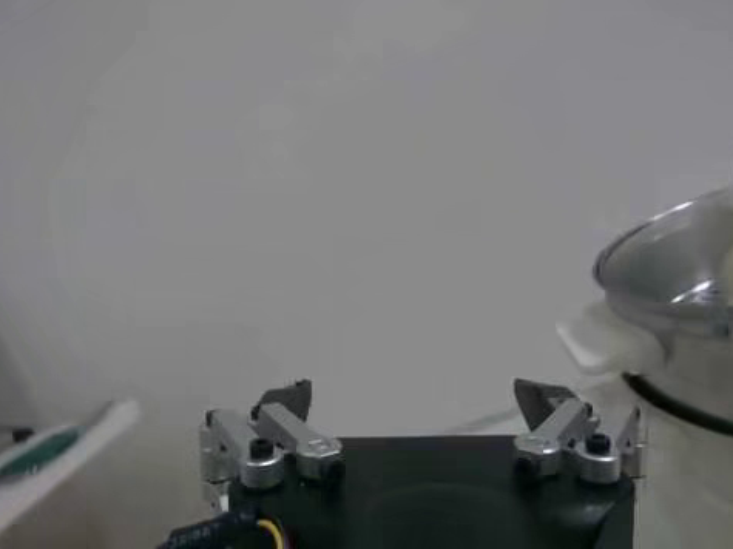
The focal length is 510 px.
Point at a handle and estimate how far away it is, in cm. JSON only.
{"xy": [610, 347], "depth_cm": 29.9}
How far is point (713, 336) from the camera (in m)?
0.245
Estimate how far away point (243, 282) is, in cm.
65.1
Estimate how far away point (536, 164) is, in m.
0.598
